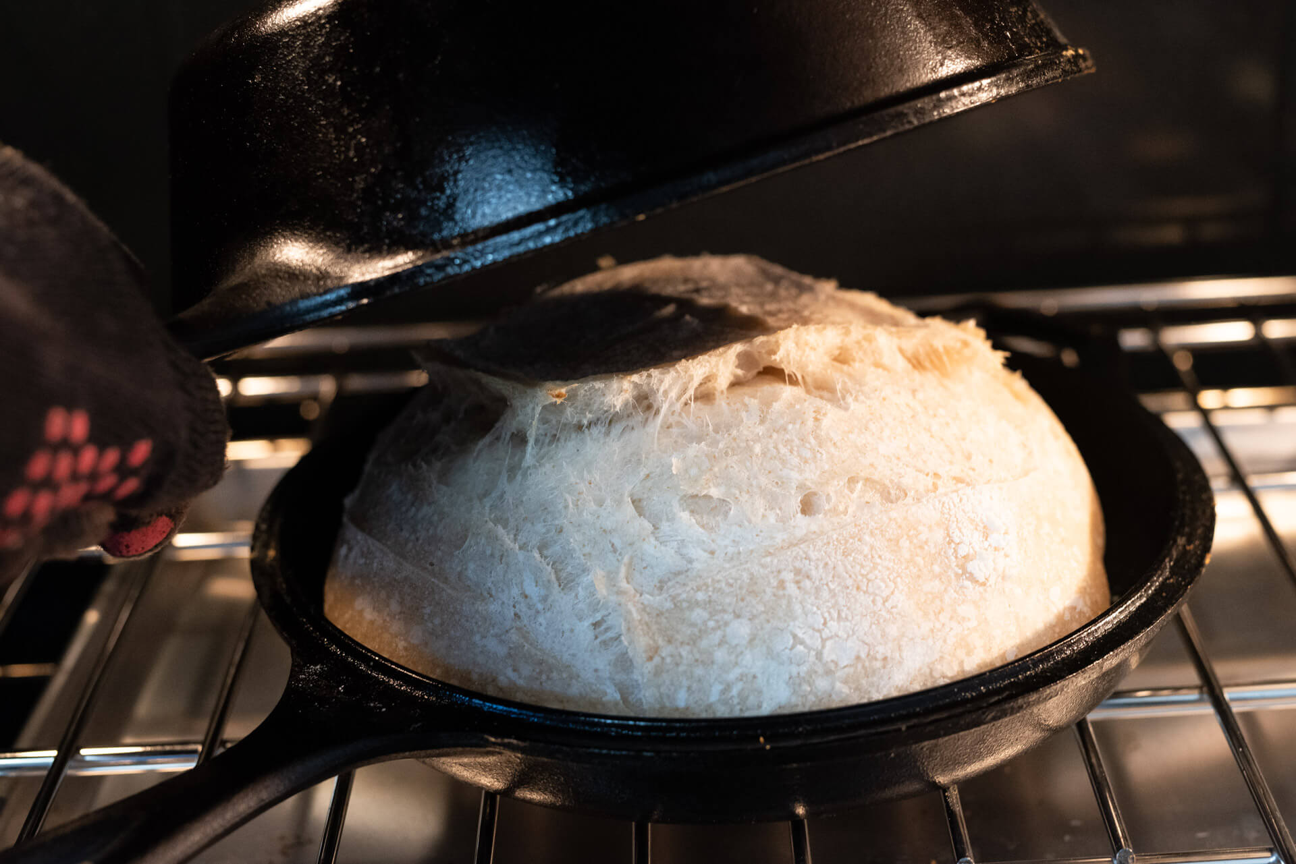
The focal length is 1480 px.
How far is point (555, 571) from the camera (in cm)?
40.7
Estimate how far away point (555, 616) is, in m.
0.404
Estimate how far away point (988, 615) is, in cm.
40.4
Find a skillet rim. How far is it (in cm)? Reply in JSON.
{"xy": [763, 727], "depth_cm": 36.0}
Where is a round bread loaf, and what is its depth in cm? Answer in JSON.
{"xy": [719, 503], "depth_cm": 40.9}
